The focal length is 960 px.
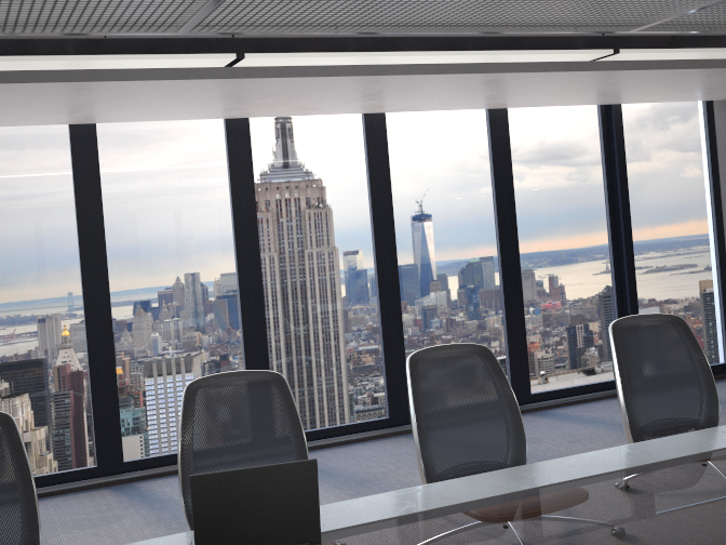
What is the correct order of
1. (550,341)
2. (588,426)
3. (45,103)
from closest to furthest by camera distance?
(45,103) → (588,426) → (550,341)

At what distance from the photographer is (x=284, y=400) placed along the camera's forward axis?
3.65 m

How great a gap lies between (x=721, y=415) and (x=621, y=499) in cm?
479

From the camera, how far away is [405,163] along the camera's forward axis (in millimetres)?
7778

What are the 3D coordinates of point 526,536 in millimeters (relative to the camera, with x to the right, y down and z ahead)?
(474, 766, 2851)

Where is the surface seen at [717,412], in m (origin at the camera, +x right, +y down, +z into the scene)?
(1.59, 0.63, 4.42)

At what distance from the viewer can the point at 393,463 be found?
6.81 meters

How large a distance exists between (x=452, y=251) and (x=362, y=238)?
815 mm

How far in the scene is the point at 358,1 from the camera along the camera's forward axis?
2.65m

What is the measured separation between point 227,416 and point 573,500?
1.27 metres

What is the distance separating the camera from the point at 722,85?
7638mm

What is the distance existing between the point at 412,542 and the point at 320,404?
4.66 meters

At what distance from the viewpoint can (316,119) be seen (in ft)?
24.5

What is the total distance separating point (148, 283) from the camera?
695 centimetres

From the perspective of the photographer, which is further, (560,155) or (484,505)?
(560,155)

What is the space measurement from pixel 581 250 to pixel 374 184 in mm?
2066

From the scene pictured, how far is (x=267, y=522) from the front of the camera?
2787 mm

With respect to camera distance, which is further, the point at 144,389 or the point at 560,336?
the point at 560,336

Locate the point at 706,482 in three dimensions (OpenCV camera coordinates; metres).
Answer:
(1.13, 0.69, 3.25)

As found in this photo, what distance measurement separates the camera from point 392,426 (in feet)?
25.4

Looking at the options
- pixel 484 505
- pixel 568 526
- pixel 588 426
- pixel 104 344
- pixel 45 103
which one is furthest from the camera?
pixel 588 426

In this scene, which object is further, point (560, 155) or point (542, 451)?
point (560, 155)

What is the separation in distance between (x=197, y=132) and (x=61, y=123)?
105 cm
